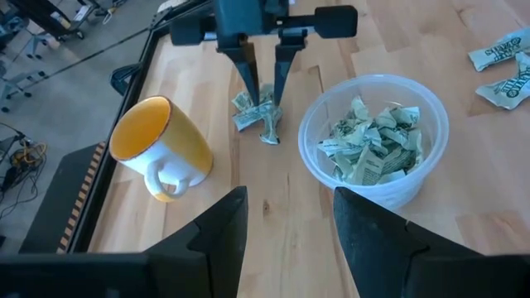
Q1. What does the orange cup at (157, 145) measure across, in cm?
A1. 8.0 cm

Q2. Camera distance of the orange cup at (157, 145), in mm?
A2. 270 mm

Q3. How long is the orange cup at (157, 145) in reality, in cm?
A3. 12.0 cm

